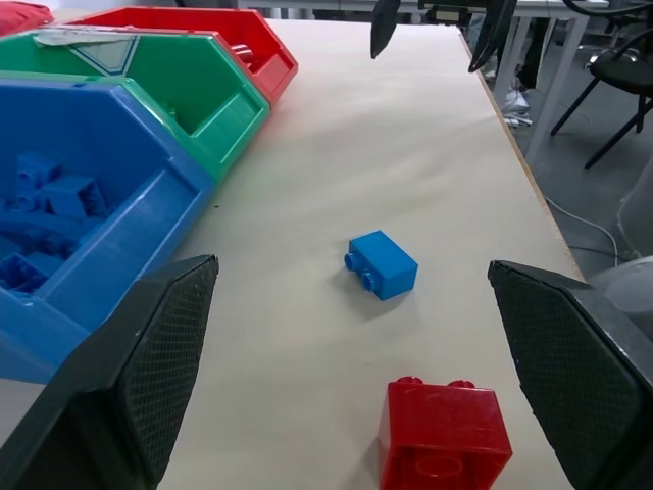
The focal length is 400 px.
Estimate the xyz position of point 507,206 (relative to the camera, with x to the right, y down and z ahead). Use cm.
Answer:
(11.5, -2.5, 25.3)

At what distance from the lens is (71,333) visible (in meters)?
0.122

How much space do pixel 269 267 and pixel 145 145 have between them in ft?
0.279

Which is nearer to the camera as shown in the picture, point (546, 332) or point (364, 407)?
point (546, 332)

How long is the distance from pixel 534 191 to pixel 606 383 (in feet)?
0.771

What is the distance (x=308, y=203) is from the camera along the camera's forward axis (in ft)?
0.840

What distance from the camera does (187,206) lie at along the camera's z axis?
0.631ft

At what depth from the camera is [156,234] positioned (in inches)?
6.73

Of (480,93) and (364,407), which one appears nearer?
(364,407)

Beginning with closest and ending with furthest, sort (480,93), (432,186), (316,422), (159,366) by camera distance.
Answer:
(159,366) < (316,422) < (432,186) < (480,93)

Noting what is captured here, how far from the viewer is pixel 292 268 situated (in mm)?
208

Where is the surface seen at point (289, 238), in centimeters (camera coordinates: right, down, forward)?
(-2.1, -0.5, 22.8)

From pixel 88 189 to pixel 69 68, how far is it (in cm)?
15.2

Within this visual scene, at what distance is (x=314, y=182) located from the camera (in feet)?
0.909

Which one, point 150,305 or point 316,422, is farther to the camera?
point 316,422

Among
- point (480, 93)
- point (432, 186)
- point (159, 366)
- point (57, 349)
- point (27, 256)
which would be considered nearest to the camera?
point (159, 366)

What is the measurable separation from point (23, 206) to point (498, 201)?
277 mm

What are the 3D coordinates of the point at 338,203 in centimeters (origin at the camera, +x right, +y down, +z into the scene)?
(0.8, -2.7, 25.6)

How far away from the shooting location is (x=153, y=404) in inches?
2.54

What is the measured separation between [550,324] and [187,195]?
16.7 cm

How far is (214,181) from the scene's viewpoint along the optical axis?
214 millimetres

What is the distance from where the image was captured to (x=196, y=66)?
0.290 metres

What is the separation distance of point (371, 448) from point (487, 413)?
43 mm
